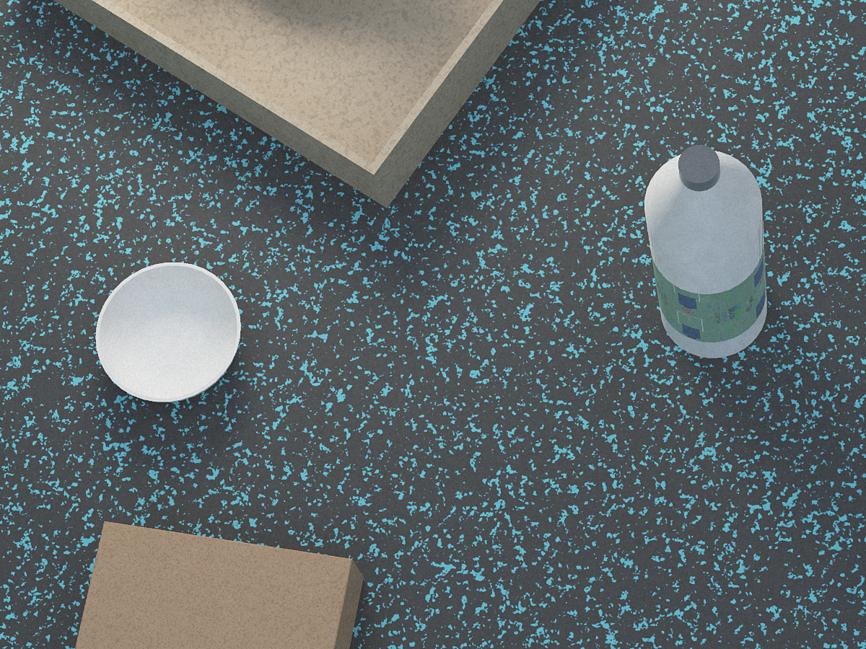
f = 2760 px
* **range to the bowl at (x=168, y=332):** 234 cm.
* **more distant: the bottle at (x=708, y=252) or pixel (x=105, y=15):** Pixel (x=105, y=15).
* **straight-line distance the bottle at (x=708, y=252) to pixel (x=291, y=9):** 55 cm.
* **pixel (x=213, y=576)–the bowl at (x=168, y=332) distance:** 24 cm.
* **pixel (x=626, y=412) distance from lens:** 227 cm.
* **depth reading for pixel (x=213, y=576):** 220 cm.
* **depth of pixel (x=756, y=303):** 220 cm.
